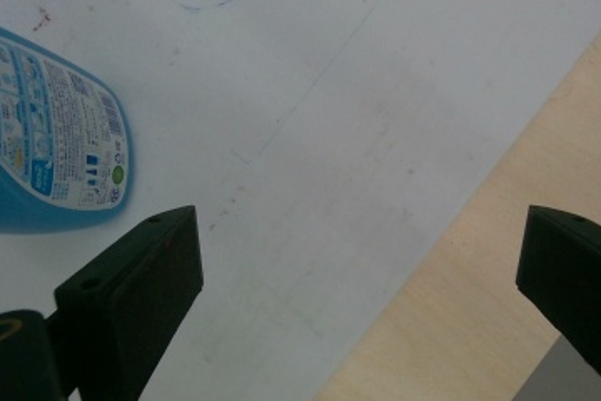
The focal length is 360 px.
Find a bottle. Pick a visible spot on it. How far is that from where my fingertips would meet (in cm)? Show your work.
Where the fingertips would meet: pixel (355, 221), depth ≈ 11.2 cm
Bottle: pixel (52, 161), depth ≈ 15.5 cm
Forward = object depth − fingertip depth = 15.5 − 11.2 = 4.3 cm
Right of the fingertips ≈ -12.7 cm
Down from the fingertips ≈ -2.3 cm
Distance = √(forward² + right² + down²) = √(4.3² + (-12.7)² + (-2.3)²) = 13.6 cm
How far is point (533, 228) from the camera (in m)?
0.089
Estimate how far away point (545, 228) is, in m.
0.085
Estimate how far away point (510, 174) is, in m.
0.240
